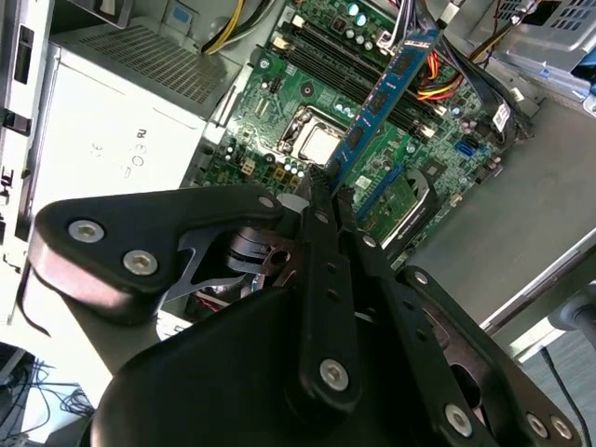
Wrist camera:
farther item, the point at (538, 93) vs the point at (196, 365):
The point at (538, 93).
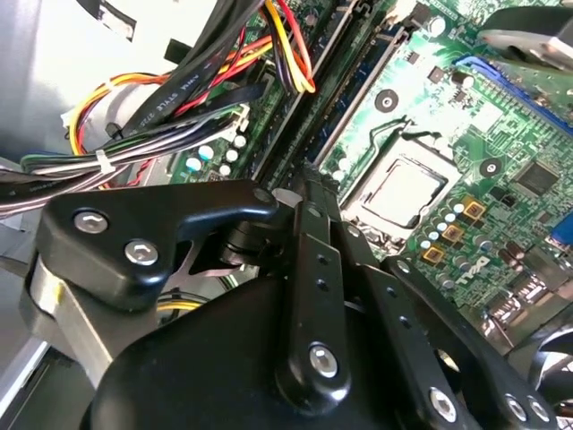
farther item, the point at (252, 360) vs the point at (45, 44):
The point at (45, 44).
